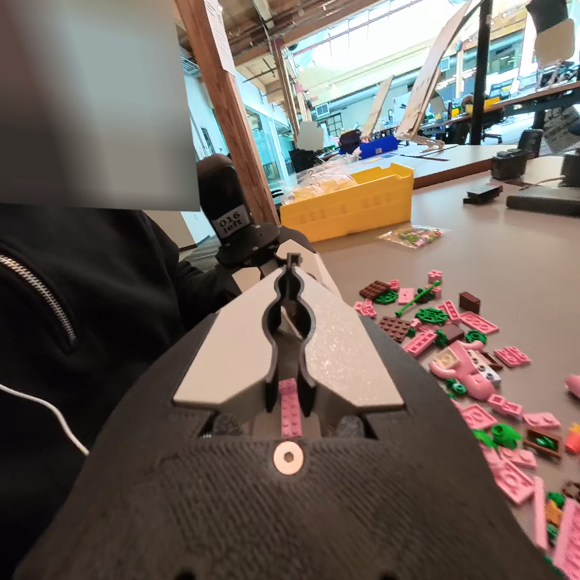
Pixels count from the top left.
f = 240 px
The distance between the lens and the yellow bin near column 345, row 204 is 52.1 cm.
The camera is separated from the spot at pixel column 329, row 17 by 454.2 cm.
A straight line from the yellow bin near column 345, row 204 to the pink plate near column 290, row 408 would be 43.8 cm long.
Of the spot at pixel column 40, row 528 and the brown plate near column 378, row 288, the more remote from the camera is the brown plate near column 378, row 288.
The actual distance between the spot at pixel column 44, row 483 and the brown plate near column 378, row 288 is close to 34.9 cm.
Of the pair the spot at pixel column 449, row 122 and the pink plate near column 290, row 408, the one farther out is the spot at pixel column 449, row 122.
